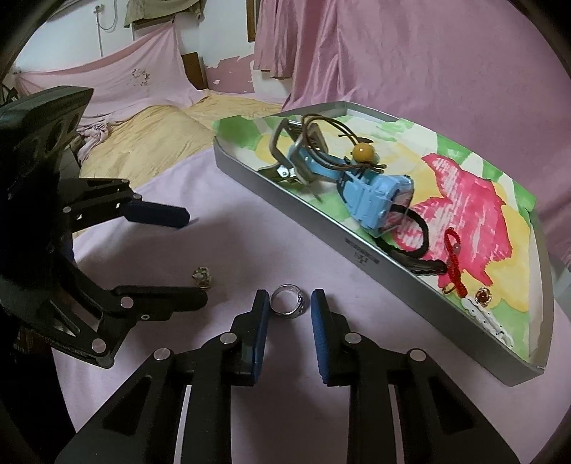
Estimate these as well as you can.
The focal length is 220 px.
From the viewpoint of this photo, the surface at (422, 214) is 169 millimeters away.
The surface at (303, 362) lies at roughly 103 millimeters from the camera.
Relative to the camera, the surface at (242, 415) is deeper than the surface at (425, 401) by 42 millimeters.
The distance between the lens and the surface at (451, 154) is 219 millimeters.
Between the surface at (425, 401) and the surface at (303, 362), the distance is 71 millimeters.
